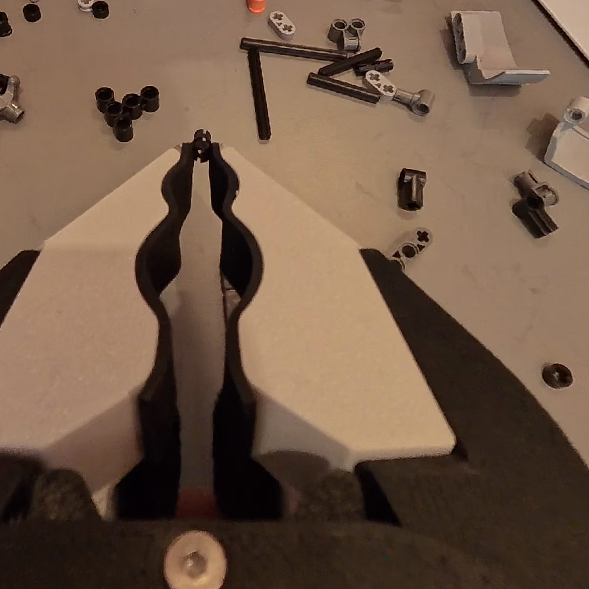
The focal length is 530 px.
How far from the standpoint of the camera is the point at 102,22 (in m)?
0.210

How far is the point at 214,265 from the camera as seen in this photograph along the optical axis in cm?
18.7

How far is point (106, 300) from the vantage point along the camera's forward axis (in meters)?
0.081

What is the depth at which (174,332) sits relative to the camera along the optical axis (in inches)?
6.98

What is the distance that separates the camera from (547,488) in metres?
0.071

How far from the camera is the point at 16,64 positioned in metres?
0.195

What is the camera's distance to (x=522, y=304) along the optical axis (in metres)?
0.207
